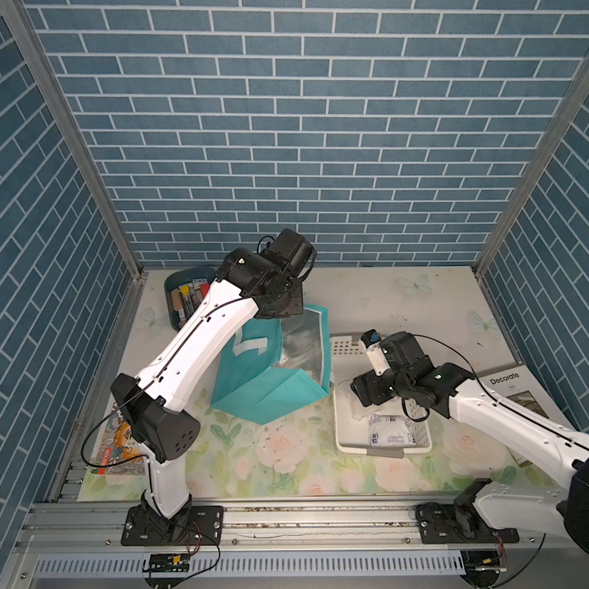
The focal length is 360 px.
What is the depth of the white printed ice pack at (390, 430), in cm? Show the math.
True span ≈ 10.5 cm
Endpoints: (368, 430), (413, 430)
Span in pixels = 413 − 368 = 45 px
Distance from the camera = focal length × true span / span in pixels = 360 × 10.5 / 45 = 84.0 cm
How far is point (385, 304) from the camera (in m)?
1.16
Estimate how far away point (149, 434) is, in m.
0.46
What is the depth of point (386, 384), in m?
0.73
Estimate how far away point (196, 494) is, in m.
0.79
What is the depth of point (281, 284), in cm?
54.1
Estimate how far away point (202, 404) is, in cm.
92.5
